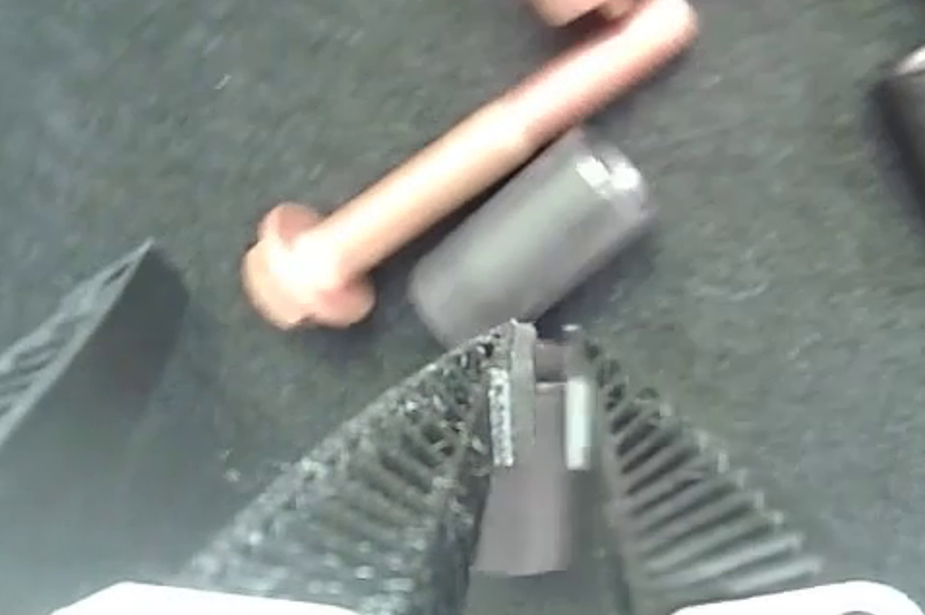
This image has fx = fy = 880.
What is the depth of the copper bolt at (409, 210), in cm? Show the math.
True span ~ 7.3 cm
Endpoints: (252, 301), (645, 76)
Span in pixels = sqrt((645 - 252)**2 + (301 - 76)**2) = 453 px
Distance = focal length * true span / span in pixels = 880 * 7.3 / 453 = 14.2 cm
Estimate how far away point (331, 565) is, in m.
0.086
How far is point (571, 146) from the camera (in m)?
0.130
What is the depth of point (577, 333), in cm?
12.8
